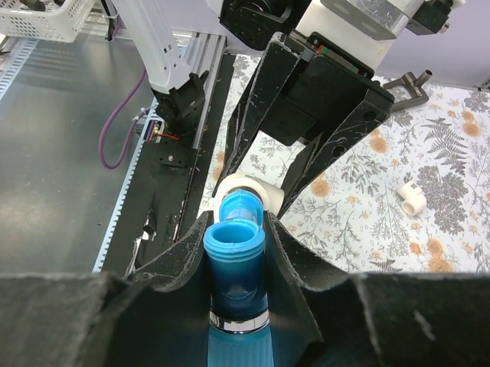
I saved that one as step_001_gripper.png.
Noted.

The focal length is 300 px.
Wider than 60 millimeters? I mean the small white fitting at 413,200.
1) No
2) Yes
1)
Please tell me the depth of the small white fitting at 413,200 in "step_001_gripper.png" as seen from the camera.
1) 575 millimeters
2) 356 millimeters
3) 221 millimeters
1)
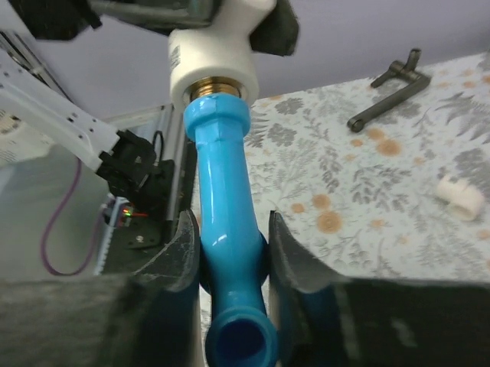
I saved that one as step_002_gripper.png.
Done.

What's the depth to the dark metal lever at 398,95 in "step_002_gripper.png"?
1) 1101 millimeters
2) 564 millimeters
2)
